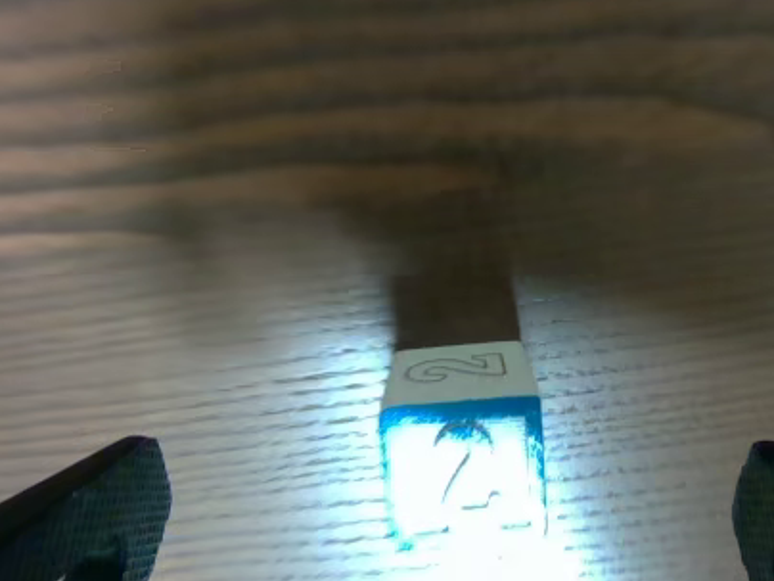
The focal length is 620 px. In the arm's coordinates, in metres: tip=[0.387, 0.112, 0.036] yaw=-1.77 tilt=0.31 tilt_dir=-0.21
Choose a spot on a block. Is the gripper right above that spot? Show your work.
Block: at (460, 405)
Where the gripper would land: (439, 426)
Gap right in the image ≈ 0.004 m
Gap up in the image ≈ 0.004 m
Image right, in the arm's axes = (cos(yaw), sin(yaw)) = (cos(-1.77), sin(-1.77)) = (-0.198, -0.980)
Image up, in the arm's axes = (-sin(yaw), cos(yaw)) = (0.980, -0.198)
Move = gap right × image right + gap up × image up = 0.004 × (-0.198, -0.980) + 0.004 × (0.980, -0.198) = (0.003, -0.005) m
New position = tip + move = (0.387, 0.112) + (0.003, -0.005) = (0.390, 0.107) m
Length of the move = √(0.003² + (-0.005)²) = 0.006 m
Lined up (within 0.02 m)? 0.006 < 0.02, so yes
